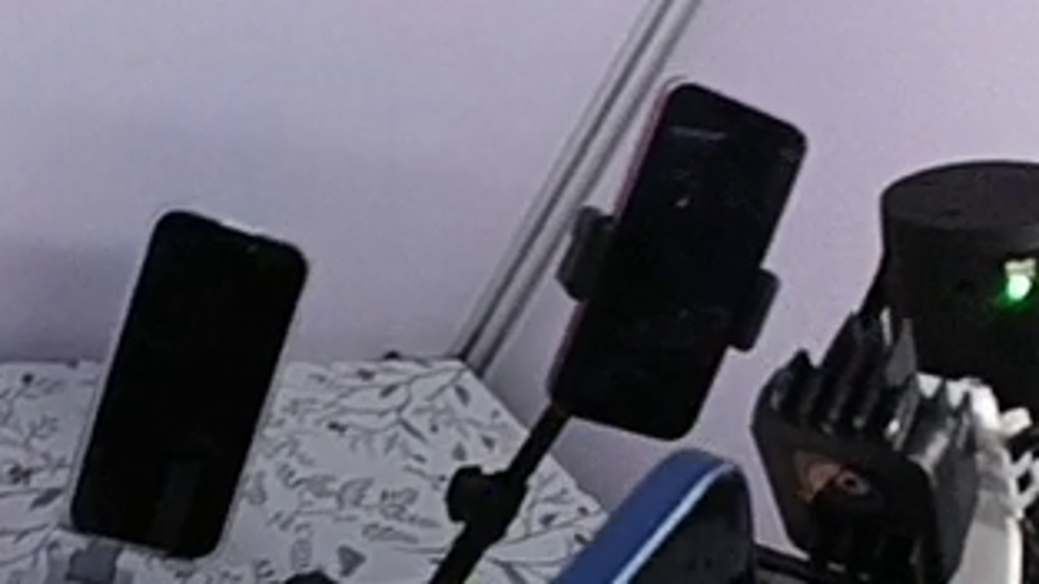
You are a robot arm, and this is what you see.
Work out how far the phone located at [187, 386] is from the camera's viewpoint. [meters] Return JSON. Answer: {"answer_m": 0.471}
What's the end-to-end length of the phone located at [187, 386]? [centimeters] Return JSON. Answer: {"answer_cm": 14.4}
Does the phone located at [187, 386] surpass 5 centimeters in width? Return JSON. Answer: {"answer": true}
